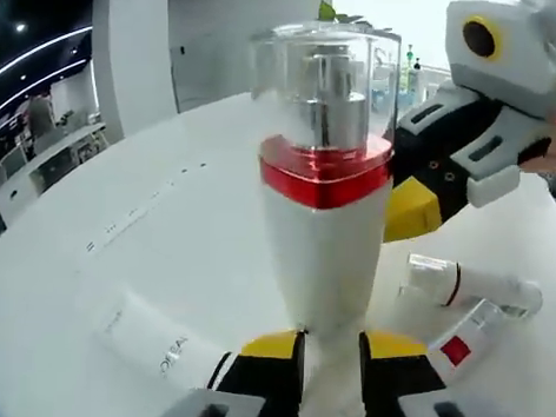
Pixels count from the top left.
- distance from the white table seen at 117,250 to the white tube seen at 158,346 in millimetres? Answer in JSON.
- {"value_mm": 153}
- Which is the far one, the white table seen at 117,250 or the white bottle seen at 326,238? Answer in JSON.
- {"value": "white table"}
- Camera distance of the white tube seen at 158,346 in millimetres? Answer in JSON.
- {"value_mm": 154}
- Along the viewing direction, how far away is point 459,48 in millimetres? Answer in JSON.
- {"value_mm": 97}
- What is the depth separation between point 487,370 and point 255,262, the farther of the two in millimetres? Answer in JSON.
- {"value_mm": 123}
- How far away does the red label seen at 461,346 sit from the point where this was shot in millimetres? Answer in JSON.
- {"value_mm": 95}
- Is point 316,229 nearer the camera than point 492,235 is? Answer in JSON.
- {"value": true}
- Tell me the distance from the viewpoint to point 308,125. In millimetres, please. Answer in JSON.
- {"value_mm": 68}
